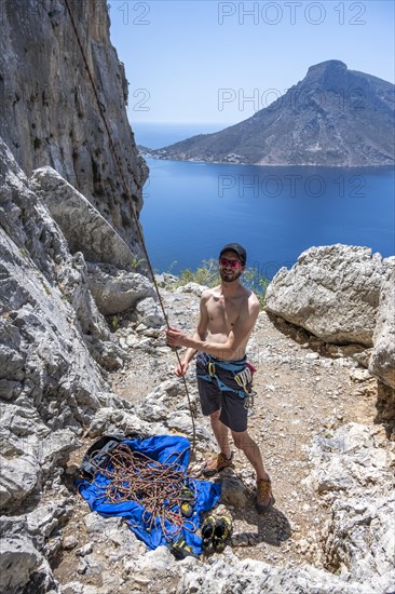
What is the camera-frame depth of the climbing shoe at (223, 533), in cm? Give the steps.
Opposite edges: (224, 515), (219, 551)
Physical size across the view: about 31.5 cm
Apparent size = sqrt((224 - 219)^2 + (551 - 515)^2) = 36 px
Focal length: about 400 px
Distance = focal length * physical size / apparent size = 400 * 31.5 / 36 = 350.0 cm
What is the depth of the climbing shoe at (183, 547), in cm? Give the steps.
Opposite edges: (180, 536), (196, 558)
Physical size across the view: about 21.1 cm
Apparent size = sqrt((196 - 180)^2 + (558 - 536)^2) = 27 px
Distance = focal length * physical size / apparent size = 400 * 21.1 / 27 = 312.6 cm
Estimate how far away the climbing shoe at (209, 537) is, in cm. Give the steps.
Opposite edges: (209, 515), (207, 554)
Physical size across the view: about 33.3 cm
Apparent size = sqrt((209 - 207)^2 + (554 - 515)^2) = 39 px
Distance = focal length * physical size / apparent size = 400 * 33.3 / 39 = 341.5 cm
